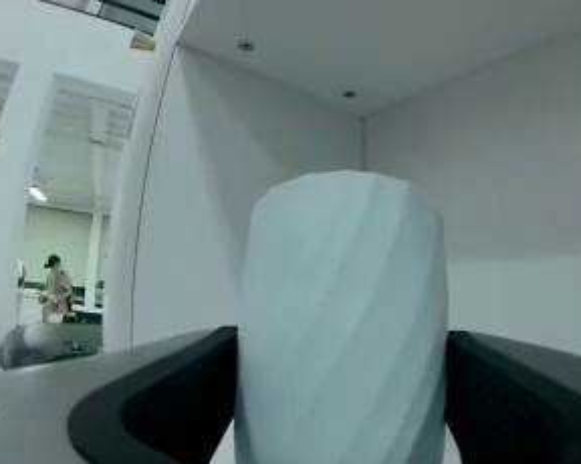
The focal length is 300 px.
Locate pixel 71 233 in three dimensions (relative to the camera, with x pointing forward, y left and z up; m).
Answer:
(5.080, 3.926, -0.109)

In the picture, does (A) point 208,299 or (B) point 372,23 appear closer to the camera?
(B) point 372,23

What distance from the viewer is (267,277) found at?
83 millimetres

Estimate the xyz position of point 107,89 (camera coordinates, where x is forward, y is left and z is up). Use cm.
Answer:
(168.9, 117.0, 84.0)

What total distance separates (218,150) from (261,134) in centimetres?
4.7

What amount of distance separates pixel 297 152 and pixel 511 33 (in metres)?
0.227

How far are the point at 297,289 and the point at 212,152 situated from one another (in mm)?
209

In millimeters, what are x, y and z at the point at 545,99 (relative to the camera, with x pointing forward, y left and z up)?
(176, -202, 102)

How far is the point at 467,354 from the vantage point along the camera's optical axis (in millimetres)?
70

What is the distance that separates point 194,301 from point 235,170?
114mm

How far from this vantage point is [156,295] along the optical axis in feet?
0.743

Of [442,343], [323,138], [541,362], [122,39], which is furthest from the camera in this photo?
[122,39]

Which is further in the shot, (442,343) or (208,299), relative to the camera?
(208,299)

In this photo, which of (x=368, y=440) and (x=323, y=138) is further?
(x=323, y=138)

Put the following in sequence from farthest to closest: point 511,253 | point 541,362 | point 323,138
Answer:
point 323,138 > point 511,253 > point 541,362

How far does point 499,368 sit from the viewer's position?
5.7 centimetres

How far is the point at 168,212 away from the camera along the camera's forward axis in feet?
0.771

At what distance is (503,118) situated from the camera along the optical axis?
20.9cm

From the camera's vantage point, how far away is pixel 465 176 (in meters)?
0.242

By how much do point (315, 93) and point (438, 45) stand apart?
0.463 feet

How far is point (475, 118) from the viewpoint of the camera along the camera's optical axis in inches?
9.12

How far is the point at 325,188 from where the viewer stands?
83mm

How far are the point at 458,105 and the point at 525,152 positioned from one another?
83 millimetres
